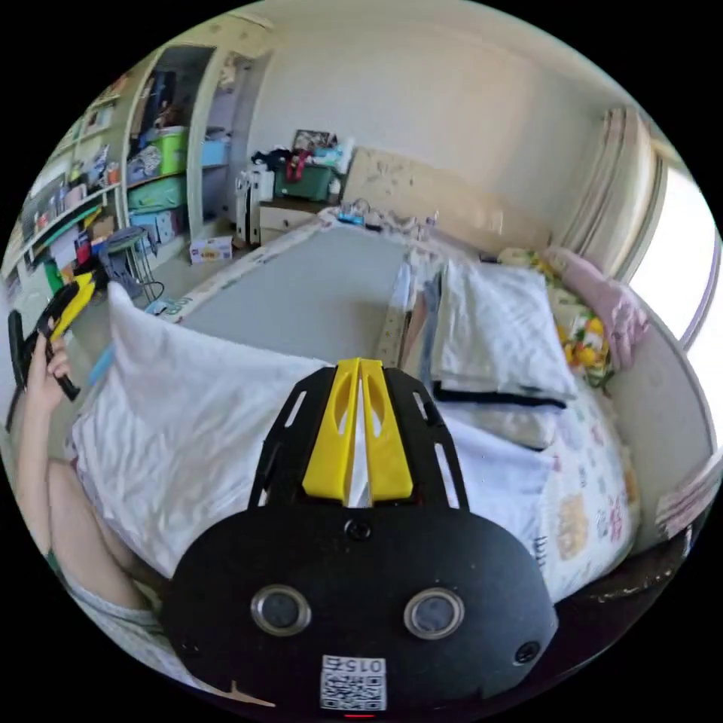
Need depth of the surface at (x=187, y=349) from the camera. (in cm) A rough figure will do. About 44cm from the camera.
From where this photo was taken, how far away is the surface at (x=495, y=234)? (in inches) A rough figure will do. Around 75in.
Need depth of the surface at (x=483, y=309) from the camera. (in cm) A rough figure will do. 48cm.
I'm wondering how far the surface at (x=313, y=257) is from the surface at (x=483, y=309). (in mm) Around 814mm, point to point.
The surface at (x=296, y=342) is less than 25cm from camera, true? No
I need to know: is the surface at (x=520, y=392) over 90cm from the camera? No
